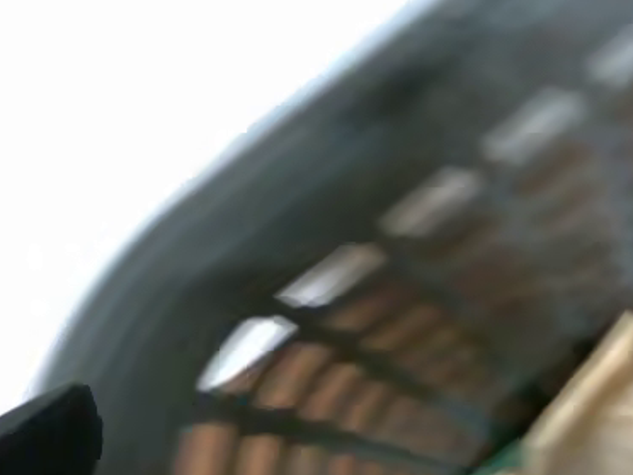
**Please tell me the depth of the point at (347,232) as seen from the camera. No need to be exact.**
16 centimeters

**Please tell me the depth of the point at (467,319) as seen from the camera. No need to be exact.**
21 centimeters

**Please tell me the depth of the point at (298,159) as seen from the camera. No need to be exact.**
14 centimeters

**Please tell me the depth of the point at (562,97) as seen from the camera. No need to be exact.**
16 centimeters

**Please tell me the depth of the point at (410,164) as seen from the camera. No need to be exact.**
15 centimeters

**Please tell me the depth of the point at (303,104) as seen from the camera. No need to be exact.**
14 centimeters

